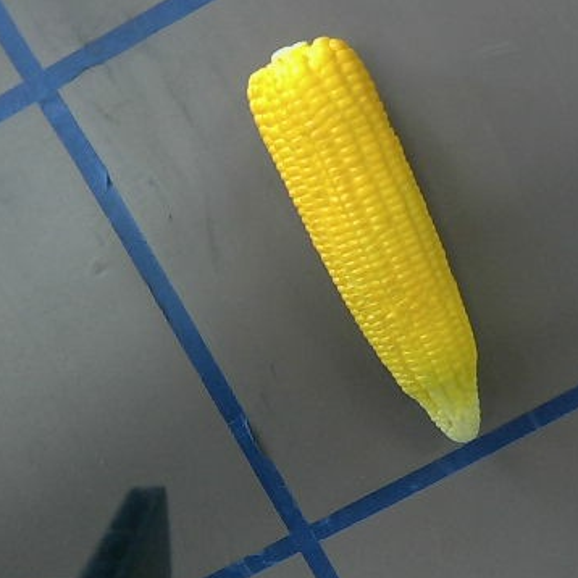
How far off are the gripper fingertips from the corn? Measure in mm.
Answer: About 147 millimetres
